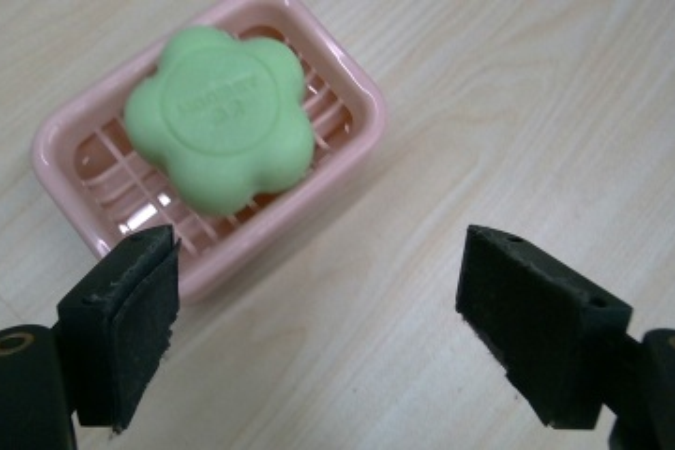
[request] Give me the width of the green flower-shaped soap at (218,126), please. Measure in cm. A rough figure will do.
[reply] 6 cm
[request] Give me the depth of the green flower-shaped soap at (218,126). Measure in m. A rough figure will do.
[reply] 0.13 m
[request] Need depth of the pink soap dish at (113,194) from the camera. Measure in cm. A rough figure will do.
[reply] 16 cm
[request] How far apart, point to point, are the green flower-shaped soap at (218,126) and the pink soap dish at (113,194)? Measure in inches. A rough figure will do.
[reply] 2 in
